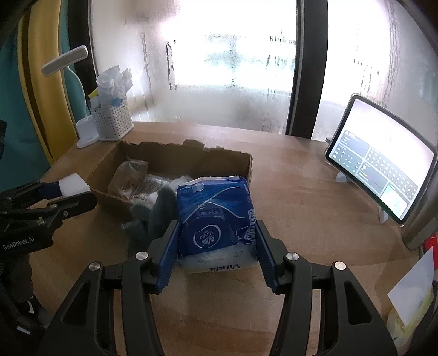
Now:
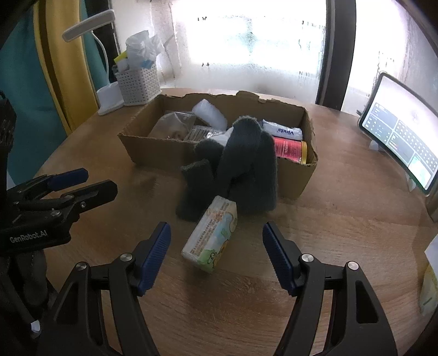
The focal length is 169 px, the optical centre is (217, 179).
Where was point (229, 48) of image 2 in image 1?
[196, 80]
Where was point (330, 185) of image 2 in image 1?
[275, 232]
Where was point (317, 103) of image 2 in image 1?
[287, 128]
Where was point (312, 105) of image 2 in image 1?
[278, 136]
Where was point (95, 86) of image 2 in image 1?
[74, 118]
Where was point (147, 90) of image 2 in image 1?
[118, 126]
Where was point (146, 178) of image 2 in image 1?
[108, 222]
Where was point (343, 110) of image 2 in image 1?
[312, 136]
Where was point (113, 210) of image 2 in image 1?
[83, 247]
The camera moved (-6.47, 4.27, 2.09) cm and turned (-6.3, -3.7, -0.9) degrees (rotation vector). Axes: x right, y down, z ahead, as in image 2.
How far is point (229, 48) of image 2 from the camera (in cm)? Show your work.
Same point in image 1: (196, 80)
Lens distortion: too large to triangulate
Depth by eye: about 38.2 cm
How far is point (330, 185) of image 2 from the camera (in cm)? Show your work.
Same point in image 1: (275, 232)
Lens distortion: too large to triangulate
Depth by eye: about 20.2 cm
